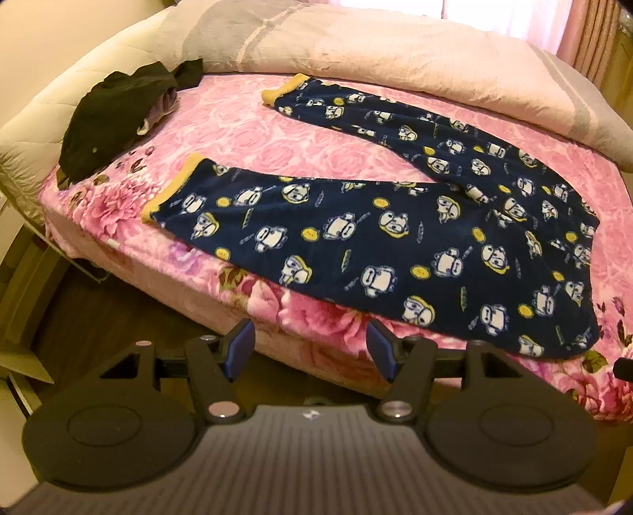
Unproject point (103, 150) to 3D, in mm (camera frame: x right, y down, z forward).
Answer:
(-640, -324, 719)

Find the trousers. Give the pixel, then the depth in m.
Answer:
(396, 222), 0.503 m

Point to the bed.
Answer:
(253, 147)

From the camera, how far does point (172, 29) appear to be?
1.059 m

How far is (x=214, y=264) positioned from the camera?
1.718 ft

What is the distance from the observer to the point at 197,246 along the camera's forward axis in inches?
21.01

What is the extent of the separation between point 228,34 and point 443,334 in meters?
1.291

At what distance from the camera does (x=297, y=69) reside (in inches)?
34.62

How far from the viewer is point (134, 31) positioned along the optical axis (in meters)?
0.961

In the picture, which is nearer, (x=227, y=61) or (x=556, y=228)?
(x=556, y=228)

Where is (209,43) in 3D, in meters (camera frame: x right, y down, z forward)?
(-0.425, -0.907, 0.978)

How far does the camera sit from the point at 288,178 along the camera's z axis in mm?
591

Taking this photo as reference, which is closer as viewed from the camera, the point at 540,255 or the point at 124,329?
the point at 540,255

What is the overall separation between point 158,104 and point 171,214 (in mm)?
457

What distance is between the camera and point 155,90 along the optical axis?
2.363ft

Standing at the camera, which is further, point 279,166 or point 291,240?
point 279,166

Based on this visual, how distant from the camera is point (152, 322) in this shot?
3.872 feet

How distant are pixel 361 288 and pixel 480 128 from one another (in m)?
0.612

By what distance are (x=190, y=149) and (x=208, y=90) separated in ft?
1.246
